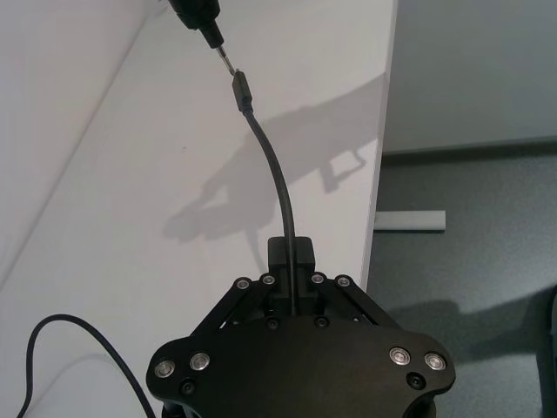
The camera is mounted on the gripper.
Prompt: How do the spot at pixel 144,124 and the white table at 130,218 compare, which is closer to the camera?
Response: The white table at 130,218 is nearer the lens.

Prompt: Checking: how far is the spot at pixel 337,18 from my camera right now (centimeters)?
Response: The camera is 53.5cm from the spot at pixel 337,18.

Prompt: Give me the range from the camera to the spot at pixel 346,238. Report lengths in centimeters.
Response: I'd estimate 30.7cm.

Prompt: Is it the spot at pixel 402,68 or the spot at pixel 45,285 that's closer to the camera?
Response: The spot at pixel 45,285 is in front.

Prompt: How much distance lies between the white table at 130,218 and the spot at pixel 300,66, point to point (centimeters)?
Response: Close to 32.3cm.

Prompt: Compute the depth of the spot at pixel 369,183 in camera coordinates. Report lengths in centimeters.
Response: Looks like 33.0cm.

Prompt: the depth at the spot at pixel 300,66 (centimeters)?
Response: I'd say 50.4cm.

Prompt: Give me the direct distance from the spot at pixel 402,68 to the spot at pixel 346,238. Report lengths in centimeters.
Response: 104.2cm

